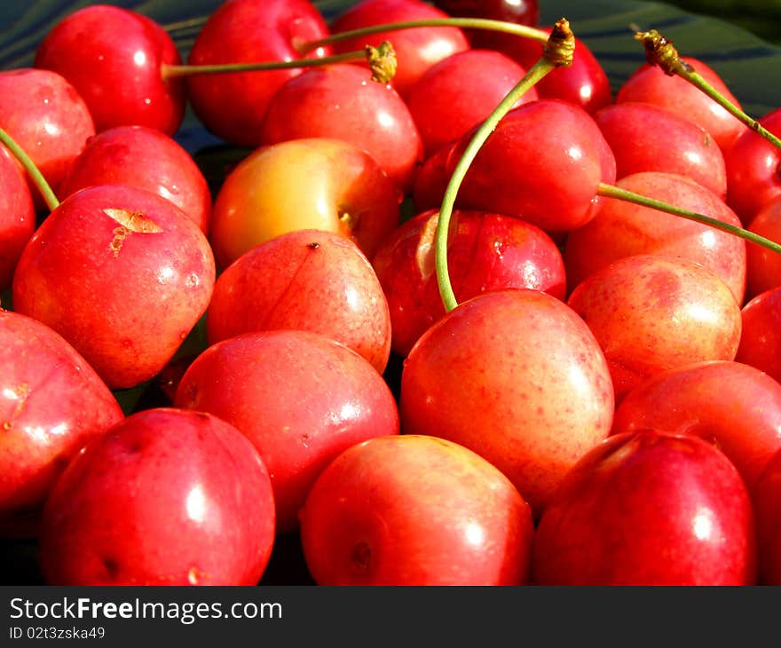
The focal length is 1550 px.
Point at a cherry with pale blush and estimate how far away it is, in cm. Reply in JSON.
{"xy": [414, 517], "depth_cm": 14.0}
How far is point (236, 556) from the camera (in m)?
0.14
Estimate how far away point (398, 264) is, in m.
0.19
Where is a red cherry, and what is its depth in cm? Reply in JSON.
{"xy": [161, 506], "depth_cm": 13.5}
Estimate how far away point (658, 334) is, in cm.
17.2
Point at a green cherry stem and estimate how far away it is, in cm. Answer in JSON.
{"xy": [546, 64], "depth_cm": 18.7}
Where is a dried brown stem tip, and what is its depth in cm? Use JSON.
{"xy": [662, 52], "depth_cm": 19.3}
